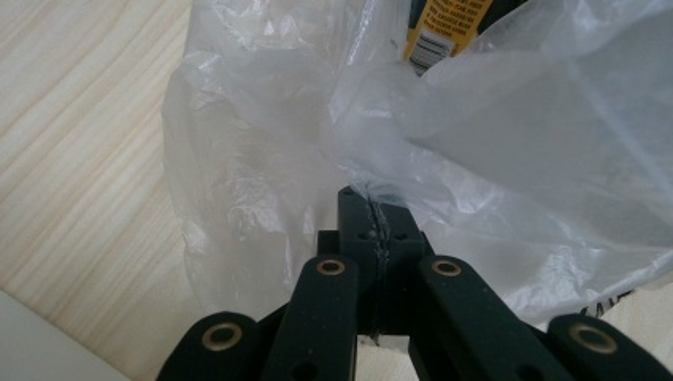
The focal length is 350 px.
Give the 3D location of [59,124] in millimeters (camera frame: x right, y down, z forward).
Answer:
(-136, -32, 168)

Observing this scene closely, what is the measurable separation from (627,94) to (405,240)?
0.157 m

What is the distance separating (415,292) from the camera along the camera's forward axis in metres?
0.075

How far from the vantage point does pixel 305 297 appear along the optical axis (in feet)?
0.207

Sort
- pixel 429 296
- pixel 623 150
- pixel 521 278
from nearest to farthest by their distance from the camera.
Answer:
1. pixel 429 296
2. pixel 521 278
3. pixel 623 150

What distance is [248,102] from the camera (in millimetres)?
169

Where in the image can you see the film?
(262, 159)

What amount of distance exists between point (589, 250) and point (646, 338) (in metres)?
0.044

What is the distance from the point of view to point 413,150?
0.144 metres

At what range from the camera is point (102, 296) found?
0.482ft

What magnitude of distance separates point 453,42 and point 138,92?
0.493 feet

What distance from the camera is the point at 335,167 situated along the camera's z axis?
14.1 cm

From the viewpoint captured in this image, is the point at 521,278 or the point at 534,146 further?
the point at 534,146

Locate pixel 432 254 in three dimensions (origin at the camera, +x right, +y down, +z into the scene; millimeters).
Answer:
(22, 15, 79)

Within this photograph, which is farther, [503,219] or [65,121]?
[65,121]

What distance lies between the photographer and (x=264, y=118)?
16.6 centimetres

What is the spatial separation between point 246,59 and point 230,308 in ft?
0.391

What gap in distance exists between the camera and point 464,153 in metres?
0.155
